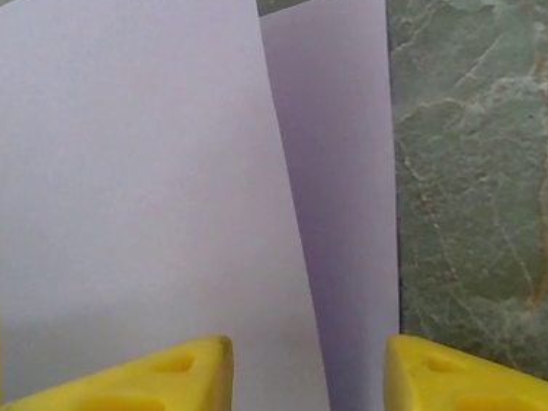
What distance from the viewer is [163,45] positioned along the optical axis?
0.364ft

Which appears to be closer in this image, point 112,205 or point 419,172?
point 419,172

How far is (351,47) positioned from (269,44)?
0.02 meters

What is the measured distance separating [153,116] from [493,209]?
0.07 meters

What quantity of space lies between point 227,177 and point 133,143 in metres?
0.02

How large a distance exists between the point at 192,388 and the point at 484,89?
61mm

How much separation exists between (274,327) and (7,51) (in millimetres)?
84

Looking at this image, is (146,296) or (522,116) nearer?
(522,116)

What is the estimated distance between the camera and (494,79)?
84mm

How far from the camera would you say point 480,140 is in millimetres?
87

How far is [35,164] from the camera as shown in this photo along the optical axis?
0.12m

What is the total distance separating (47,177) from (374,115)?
2.76 inches

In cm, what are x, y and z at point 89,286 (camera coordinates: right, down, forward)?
(-3.8, 1.6, 12.1)

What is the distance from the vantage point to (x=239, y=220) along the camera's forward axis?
109mm

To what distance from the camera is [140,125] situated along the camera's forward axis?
11.4cm

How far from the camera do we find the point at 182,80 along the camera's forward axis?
0.361 ft

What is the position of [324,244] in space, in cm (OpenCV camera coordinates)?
(1.0, 0.8, 11.6)

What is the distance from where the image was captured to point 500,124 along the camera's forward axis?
8.5 centimetres

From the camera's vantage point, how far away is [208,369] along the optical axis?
0.08 metres

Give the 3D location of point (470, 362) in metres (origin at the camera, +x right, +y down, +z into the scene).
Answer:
(0.028, 0.022, 0.080)

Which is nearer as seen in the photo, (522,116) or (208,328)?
(522,116)
